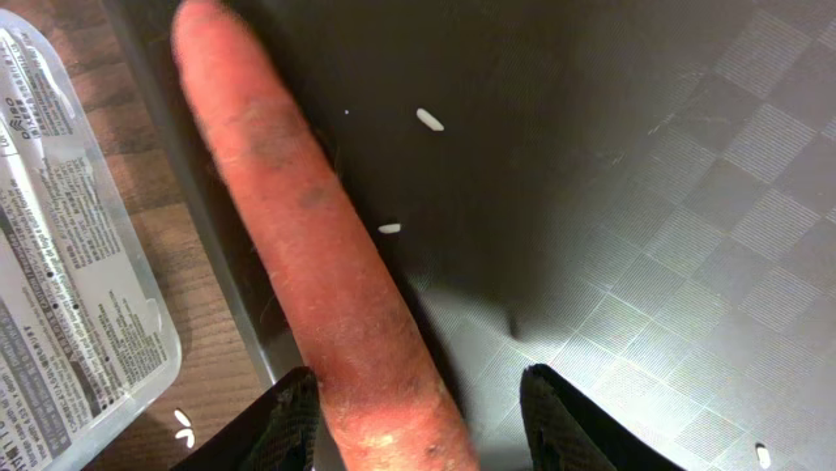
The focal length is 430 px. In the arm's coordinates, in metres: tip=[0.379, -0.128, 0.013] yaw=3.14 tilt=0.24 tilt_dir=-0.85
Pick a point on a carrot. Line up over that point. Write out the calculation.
Carrot: pixel (396, 425)
Where the gripper would land: (417, 385)
Gap right in the picture ≈ -0.003 m
Gap up in the picture ≈ -0.006 m
Picture right, in the arm's axes = (cos(yaw), sin(yaw)) = (cos(3.14), sin(3.14)) = (-1.000, 0.002)
Picture up, in the arm's axes = (-sin(yaw), cos(yaw)) = (-0.002, -1.000)
Move = gap right × picture right + gap up × picture up = -0.003 × (-1.000, 0.002) + (-0.006) × (-0.002, -1.000) = (0.003, 0.006) m
Target = tip + move = (0.379, -0.128) + (0.003, 0.006) = (0.382, -0.122) m
Length of the move = √(0.003² + 0.006²) = 0.007 m
Lined up already (within 0.02 m)? 0.007 < 0.02, so yes
